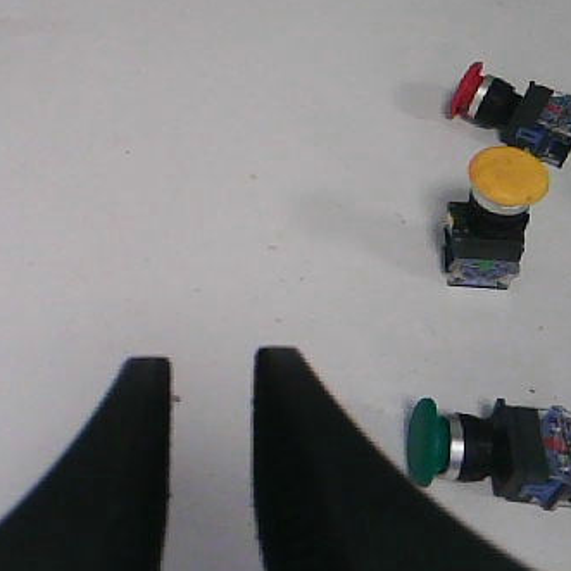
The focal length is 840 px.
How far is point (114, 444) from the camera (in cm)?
8.7
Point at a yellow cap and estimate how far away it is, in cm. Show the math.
Location: (509, 176)
Edge pixels: (470, 176), (547, 176)
Size in pixels = 547 - 470 = 77 px
Real size: about 3.7 cm
Distance = focal length * real size / size in pixels = 840 * 3.7 / 77 = 40.4 cm
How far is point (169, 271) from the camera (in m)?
0.455
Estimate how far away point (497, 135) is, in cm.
53.1
